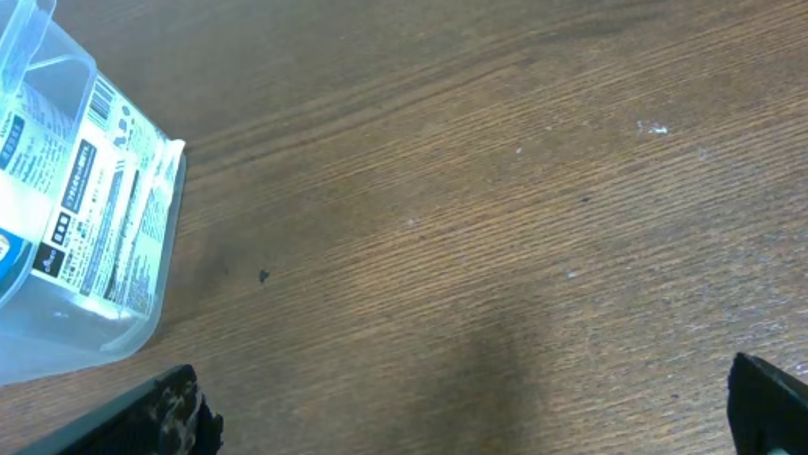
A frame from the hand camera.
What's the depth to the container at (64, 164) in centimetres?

17.9

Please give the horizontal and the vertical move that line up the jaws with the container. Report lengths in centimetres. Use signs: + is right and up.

[-13.6, 1.1]

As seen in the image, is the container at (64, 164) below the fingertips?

no

